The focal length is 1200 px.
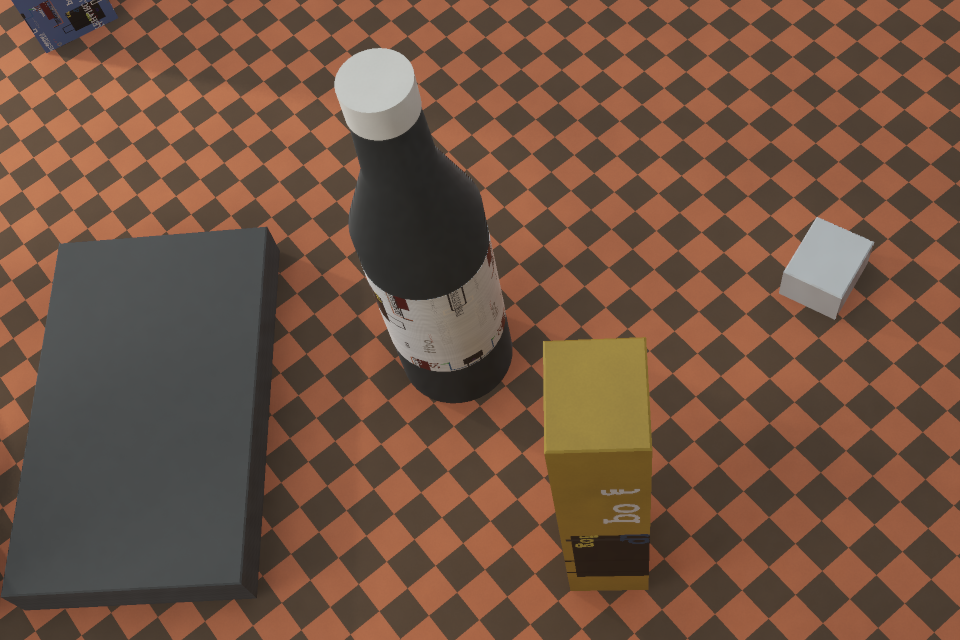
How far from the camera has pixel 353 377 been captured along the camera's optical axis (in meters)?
0.646

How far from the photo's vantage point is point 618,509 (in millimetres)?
469

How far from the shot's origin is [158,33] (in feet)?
2.552

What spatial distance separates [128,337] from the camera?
0.641m

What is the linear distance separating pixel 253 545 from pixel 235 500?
0.025 m

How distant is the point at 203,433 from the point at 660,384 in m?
0.236

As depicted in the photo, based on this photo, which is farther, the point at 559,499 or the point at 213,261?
the point at 213,261

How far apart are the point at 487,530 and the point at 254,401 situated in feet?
0.448

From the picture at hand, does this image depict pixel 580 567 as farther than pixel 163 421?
No

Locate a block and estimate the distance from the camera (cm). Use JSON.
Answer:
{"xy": [825, 267], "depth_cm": 61.6}

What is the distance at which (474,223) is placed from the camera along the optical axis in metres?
0.513

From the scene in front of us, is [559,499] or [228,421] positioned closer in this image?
[559,499]

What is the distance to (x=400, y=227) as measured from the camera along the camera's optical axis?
19.42 inches

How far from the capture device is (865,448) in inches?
23.42

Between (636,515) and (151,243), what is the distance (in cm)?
33.4

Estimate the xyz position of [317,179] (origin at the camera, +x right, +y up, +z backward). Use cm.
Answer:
(-9.6, 8.3, -70.9)

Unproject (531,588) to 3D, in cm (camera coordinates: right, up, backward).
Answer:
(2.5, -13.0, -58.2)

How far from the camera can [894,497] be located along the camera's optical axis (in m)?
0.582
